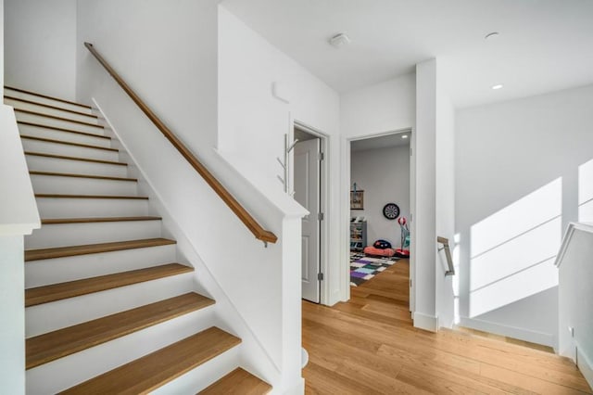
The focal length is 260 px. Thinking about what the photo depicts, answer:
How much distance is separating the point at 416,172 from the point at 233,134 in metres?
1.94

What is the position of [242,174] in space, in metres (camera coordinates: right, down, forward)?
(-0.36, -0.15, 1.71)

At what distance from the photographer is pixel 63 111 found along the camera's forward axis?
9.70 feet

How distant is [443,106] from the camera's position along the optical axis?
9.94 feet

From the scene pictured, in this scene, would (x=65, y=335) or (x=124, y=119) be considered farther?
(x=124, y=119)

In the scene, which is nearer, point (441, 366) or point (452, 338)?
point (441, 366)

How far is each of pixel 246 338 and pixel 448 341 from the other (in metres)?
1.93

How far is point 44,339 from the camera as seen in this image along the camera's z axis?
1.28 metres

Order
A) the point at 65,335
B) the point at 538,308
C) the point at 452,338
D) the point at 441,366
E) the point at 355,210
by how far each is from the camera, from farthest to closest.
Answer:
the point at 355,210, the point at 538,308, the point at 452,338, the point at 441,366, the point at 65,335

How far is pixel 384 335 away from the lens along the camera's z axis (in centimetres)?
251

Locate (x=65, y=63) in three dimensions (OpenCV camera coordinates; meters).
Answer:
(-3.33, -1.93, 3.74)

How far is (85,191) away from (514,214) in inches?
199

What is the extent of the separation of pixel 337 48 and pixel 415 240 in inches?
84.1

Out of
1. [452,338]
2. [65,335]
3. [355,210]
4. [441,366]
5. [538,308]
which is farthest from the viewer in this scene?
[355,210]

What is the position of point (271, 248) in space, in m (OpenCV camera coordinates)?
(-0.15, 0.31, 1.57)

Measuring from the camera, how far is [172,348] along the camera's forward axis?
5.06 feet

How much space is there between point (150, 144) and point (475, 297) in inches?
183

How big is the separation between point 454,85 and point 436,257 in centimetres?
214

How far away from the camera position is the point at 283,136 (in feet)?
8.44

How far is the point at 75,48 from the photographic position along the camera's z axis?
3.81m

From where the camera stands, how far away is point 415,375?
1921 mm

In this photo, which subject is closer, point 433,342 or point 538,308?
point 433,342

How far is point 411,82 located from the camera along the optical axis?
294 cm
